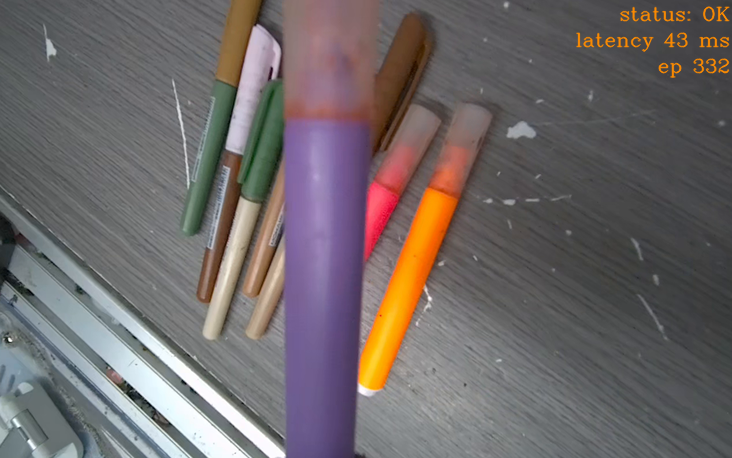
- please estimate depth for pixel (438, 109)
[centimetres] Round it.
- Pixel (438, 109) sits about 19 cm away.
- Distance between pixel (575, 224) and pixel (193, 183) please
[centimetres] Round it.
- Roughly 18 cm in a straight line.
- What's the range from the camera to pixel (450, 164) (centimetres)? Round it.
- About 17 cm from the camera.
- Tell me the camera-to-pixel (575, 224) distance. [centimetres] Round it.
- Close to 18 cm.
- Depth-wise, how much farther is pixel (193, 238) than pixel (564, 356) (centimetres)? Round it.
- Approximately 4 cm.
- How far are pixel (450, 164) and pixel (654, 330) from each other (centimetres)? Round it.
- ~10 cm
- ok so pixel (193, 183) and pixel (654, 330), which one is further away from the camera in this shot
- Pixel (193, 183), it's more distant.
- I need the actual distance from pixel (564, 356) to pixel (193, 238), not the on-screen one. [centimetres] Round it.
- It comes to 20 cm.
